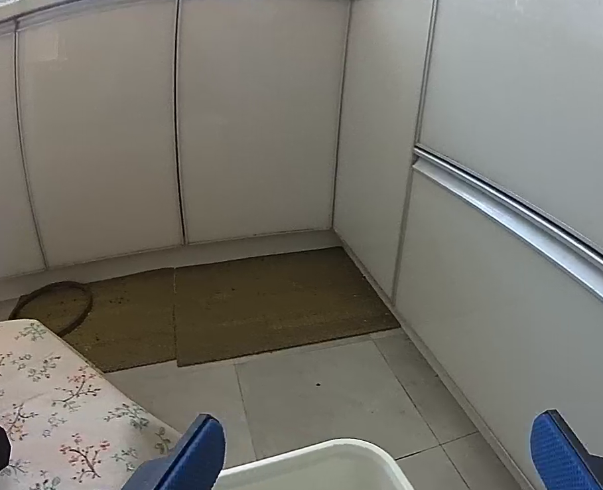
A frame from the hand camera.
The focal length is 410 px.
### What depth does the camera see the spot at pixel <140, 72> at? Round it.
83 cm

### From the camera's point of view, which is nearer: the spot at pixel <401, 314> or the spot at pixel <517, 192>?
The spot at pixel <517, 192>

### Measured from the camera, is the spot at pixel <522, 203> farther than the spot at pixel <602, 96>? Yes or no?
Yes

